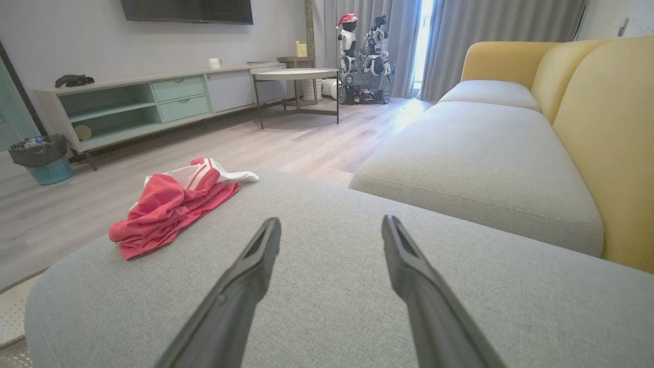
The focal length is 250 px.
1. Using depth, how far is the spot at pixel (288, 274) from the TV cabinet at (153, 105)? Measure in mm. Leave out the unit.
2109
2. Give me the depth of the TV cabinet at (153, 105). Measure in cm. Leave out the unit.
181.5
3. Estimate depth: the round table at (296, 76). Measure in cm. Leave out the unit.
202.5
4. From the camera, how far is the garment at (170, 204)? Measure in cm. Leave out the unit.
38.4
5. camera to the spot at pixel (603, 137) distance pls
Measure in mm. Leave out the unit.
627
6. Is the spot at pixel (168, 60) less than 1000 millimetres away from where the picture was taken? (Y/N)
N.
